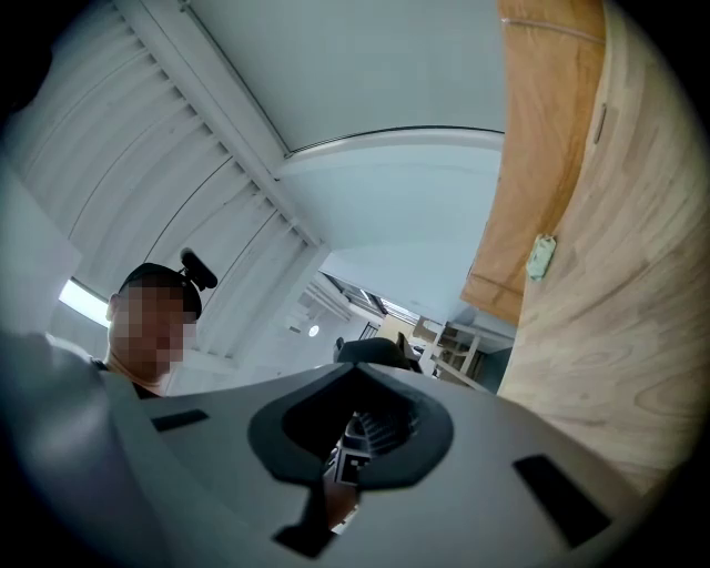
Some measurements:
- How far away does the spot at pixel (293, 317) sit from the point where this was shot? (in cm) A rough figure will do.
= 479
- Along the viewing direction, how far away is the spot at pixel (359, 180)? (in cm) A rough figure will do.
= 96
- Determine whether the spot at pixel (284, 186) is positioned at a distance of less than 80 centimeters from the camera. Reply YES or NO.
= NO
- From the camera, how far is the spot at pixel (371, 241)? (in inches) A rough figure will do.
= 59
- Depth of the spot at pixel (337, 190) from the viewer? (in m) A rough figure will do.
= 1.15
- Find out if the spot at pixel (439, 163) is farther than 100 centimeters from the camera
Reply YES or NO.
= NO
